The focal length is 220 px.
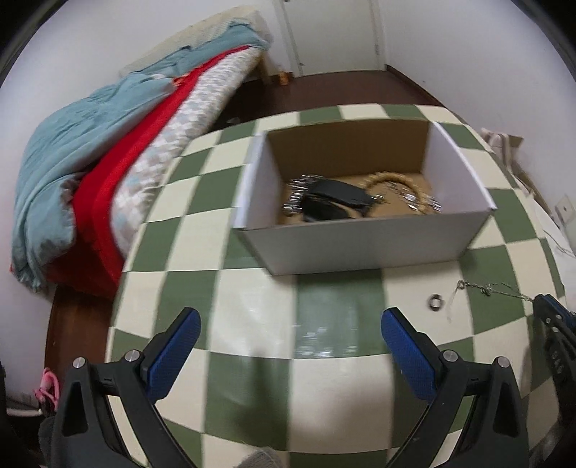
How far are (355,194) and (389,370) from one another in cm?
12.9

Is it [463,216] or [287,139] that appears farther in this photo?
[287,139]

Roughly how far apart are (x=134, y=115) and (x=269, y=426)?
769 millimetres

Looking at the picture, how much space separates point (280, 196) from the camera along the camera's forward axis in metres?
0.231

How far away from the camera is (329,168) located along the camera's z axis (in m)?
0.223

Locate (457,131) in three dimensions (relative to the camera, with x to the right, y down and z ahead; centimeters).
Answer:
(26.9, -18.2, 24.4)

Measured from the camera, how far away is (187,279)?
0.678 ft

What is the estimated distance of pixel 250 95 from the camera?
160.7 centimetres

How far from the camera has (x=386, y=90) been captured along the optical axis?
1.244m

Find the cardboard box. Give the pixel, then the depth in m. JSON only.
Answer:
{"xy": [360, 241], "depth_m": 0.137}

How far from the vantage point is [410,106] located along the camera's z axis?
301mm

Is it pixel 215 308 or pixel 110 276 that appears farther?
pixel 110 276

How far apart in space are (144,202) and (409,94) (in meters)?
1.758

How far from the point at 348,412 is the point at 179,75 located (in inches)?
75.99

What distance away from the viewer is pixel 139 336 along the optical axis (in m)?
0.181

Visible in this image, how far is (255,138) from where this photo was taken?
1.046 feet

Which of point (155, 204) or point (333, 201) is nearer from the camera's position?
point (333, 201)

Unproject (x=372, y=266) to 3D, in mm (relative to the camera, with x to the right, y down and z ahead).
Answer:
(65, 18, 167)
